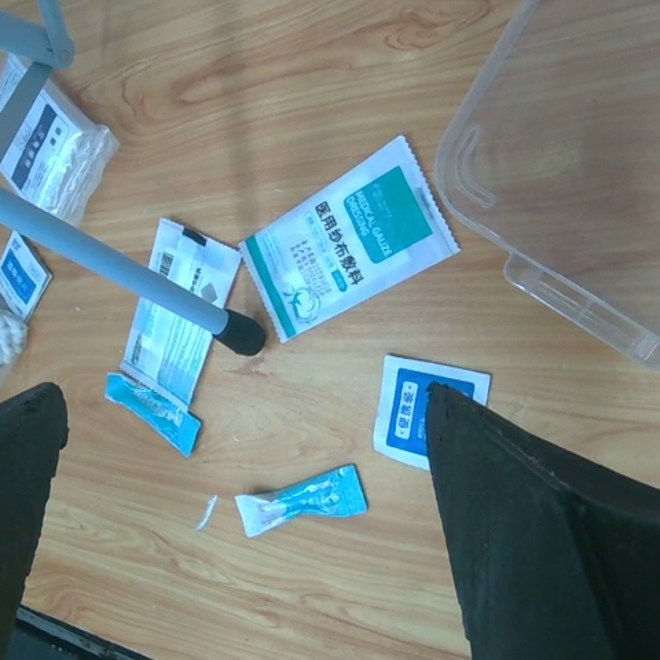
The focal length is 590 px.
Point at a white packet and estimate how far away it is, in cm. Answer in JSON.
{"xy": [363, 234], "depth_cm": 28.3}
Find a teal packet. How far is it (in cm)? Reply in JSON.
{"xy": [326, 495], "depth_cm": 30.6}
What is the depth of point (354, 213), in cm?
28.5
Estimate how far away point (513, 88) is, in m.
0.244
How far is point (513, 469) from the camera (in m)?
0.093
